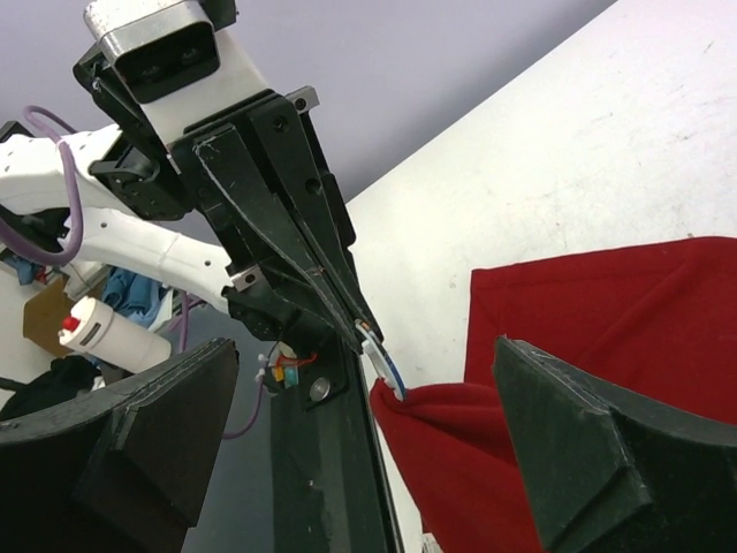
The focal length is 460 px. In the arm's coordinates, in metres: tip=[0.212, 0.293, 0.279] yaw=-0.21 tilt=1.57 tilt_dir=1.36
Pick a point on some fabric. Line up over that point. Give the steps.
Fabric: at (643, 317)
Going straight down, the gripper lands at: (576, 507)
Error right in the image ≈ 0.092 m
Error up in the image ≈ 0.132 m
Image right, in the arm's axes = (cos(yaw), sin(yaw)) = (cos(-0.21), sin(-0.21)) = (0.978, -0.208)
Image up, in the arm's axes = (-sin(yaw), cos(yaw)) = (0.208, 0.978)
Move = error right · image right + error up · image up = 0.092 · (0.978, -0.208) + 0.132 · (0.208, 0.978) = (0.117, 0.110) m
New position = tip + move = (0.212, 0.293) + (0.117, 0.110) = (0.329, 0.403) m
Length of the move = √(0.117² + 0.110²) = 0.161 m
Lined up before the move (within 0.02 m)? 0.161 ≥ 0.02, so no
